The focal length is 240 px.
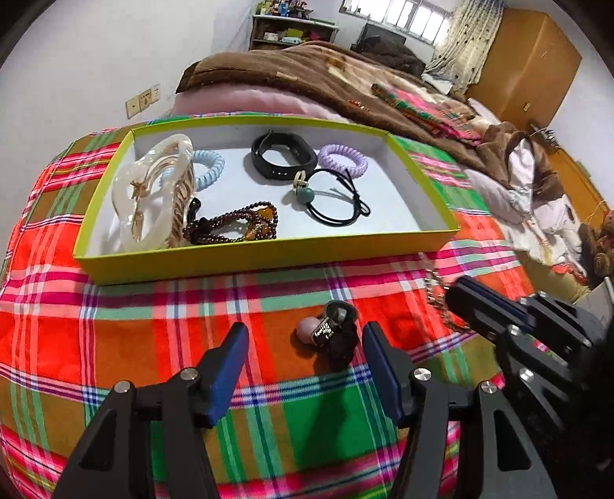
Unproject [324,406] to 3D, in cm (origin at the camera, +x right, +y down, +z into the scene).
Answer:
(1.0, 8.3, 10.9)

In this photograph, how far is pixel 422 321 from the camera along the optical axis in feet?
0.501

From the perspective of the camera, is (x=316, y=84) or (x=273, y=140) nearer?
(x=273, y=140)

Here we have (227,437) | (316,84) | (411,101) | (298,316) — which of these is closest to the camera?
(227,437)

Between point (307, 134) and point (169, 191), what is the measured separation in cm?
16.1

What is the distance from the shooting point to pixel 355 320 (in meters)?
0.131

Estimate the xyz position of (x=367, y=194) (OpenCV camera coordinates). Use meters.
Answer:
(0.056, -0.051, 0.216)

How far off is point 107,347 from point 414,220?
0.260 m

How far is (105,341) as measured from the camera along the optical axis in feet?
0.313

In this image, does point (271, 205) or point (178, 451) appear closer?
point (178, 451)

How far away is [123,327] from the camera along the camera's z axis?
10.4 centimetres

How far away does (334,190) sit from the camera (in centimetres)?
20.7

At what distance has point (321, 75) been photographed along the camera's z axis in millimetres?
463

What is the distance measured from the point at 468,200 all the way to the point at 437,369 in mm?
251

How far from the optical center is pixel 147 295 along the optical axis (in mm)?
119

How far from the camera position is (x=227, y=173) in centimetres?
19.2

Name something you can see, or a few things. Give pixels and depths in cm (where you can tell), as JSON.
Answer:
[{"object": "blue coil tie", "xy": [214, 165]}, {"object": "black elastic", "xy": [335, 202], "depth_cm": 19.8}, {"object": "yellow tray", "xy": [269, 261], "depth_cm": 14.0}, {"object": "plaid cloth", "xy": [112, 340], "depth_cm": 9.7}, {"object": "dark bead bracelet", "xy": [233, 226]}, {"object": "purple coil tie", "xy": [343, 159]}]

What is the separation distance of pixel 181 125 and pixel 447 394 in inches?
10.48
